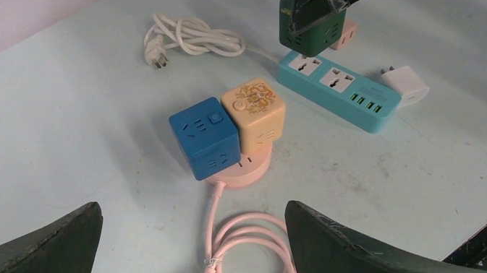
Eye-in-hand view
In top-left-origin pixel coordinates, is the y of the strip seen at column 338, row 90 minus the y of the cube seen at column 311, row 25 negative or positive?
positive
Which vertical rule-of-thirds line is the strip seen at column 338, row 90 farther from: left or right?
left
Were the photo printed and hung upside down on a wall, which of the strip seen at column 338, row 90 or the cube seen at column 311, row 25 would be seen nearer the ceiling?
the strip
If the right half of the photo were blacked out, could you still see the strip seen at column 338, row 90?
no
